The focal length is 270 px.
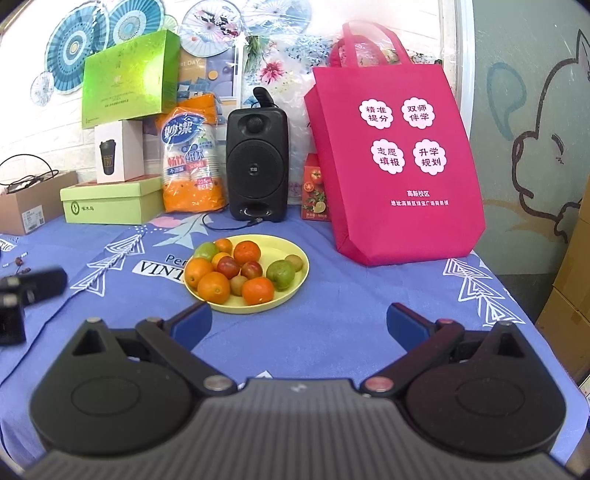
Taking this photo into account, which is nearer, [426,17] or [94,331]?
[94,331]

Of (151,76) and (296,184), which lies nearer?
(151,76)

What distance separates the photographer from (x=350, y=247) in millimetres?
429

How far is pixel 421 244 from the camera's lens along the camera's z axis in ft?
1.411

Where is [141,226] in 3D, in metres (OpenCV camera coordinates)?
(-0.328, -0.020, 0.513)

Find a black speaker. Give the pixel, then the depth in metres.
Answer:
[257, 163], 0.518 metres

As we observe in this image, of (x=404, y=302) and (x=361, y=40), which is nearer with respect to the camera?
(x=404, y=302)

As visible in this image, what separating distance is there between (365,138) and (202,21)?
49.6cm

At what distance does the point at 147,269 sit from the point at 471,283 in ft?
1.677

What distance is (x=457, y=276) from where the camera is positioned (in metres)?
0.386

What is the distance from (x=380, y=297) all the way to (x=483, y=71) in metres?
0.649

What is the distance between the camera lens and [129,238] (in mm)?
476

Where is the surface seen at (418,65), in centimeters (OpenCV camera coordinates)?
(26.9, -38.0, 47.9)

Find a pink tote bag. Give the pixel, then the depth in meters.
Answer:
[402, 155], 0.470 meters

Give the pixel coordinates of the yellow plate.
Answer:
(278, 251)

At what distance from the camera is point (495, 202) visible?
2.113 feet

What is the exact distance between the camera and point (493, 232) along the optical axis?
2.240 ft

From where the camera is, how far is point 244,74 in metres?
0.556

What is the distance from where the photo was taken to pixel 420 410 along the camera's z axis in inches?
1.75

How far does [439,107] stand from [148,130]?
0.697 metres
